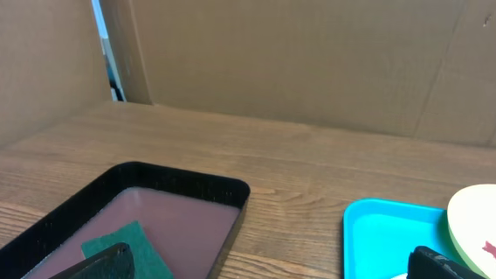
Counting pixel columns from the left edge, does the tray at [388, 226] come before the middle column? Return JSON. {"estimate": "no"}
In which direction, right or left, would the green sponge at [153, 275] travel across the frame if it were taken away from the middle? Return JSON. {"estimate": "left"}
